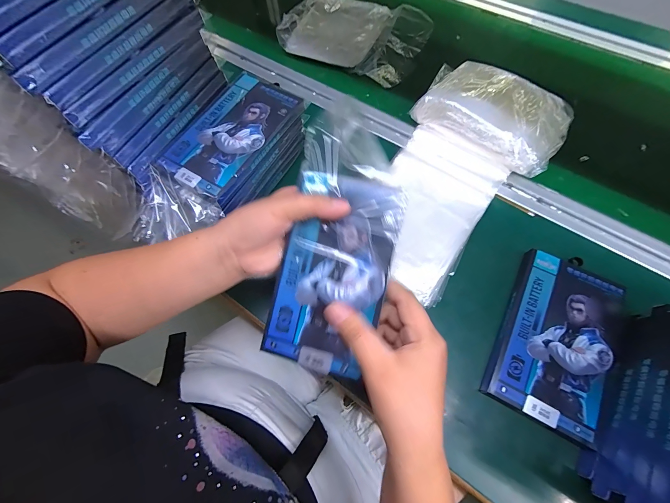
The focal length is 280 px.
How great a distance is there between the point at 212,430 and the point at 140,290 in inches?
5.48

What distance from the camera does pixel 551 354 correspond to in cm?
27.3

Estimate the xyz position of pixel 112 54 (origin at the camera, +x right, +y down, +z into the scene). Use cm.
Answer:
(-19.0, -16.9, 24.3)

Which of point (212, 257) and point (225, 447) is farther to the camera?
point (212, 257)

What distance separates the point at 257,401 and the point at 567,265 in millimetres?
378

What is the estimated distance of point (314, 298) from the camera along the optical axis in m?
0.243

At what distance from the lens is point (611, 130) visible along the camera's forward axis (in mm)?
392

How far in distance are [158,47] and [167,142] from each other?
0.090 m

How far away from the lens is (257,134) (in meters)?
0.324

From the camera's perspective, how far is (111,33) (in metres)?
0.238

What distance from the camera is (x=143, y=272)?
0.254 m

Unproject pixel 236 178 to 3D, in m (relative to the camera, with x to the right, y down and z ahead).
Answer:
(-0.106, -0.078, 0.305)

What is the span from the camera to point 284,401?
1.155ft

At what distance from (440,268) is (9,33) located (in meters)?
0.397

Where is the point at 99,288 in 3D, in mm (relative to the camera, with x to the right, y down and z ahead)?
(-212, 33, 255)

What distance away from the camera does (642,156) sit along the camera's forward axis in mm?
381

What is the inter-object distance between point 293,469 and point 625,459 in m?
0.279

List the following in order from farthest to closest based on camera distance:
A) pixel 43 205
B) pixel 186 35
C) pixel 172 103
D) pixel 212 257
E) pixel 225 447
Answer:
pixel 43 205 > pixel 172 103 > pixel 186 35 > pixel 212 257 > pixel 225 447

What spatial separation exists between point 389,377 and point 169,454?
0.151 meters

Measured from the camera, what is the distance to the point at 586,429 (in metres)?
0.249

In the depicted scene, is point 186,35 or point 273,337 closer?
point 273,337

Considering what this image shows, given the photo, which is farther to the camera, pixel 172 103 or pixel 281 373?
pixel 281 373

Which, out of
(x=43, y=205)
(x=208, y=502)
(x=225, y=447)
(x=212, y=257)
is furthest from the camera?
(x=43, y=205)
